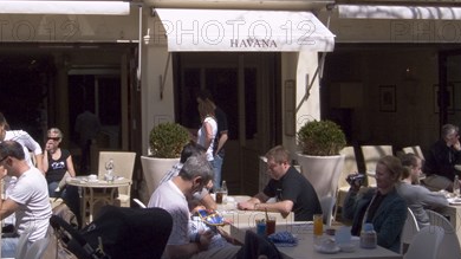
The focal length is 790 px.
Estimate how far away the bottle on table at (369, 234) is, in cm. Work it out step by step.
Edges: (368, 223), (368, 249)
Physical size ≈ 18.8 cm
Size in the image = 249 − 223 = 26 px
Depth = focal length × physical size / size in the image = 790 × 18.8 / 26 = 571.2 cm
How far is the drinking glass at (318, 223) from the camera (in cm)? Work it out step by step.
Edges: (318, 214), (318, 236)
Physical size ≈ 17.1 cm
Size in the image = 236 − 214 = 22 px
Depth = focal length × physical size / size in the image = 790 × 17.1 / 22 = 614.0 cm
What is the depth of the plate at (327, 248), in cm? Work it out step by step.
Edges: (315, 246), (340, 249)
Physical size ≈ 17.9 cm
Size in the image = √((340 − 315)² + (249 − 246)²) = 25 px
Depth = focal length × physical size / size in the image = 790 × 17.9 / 25 = 565.6 cm
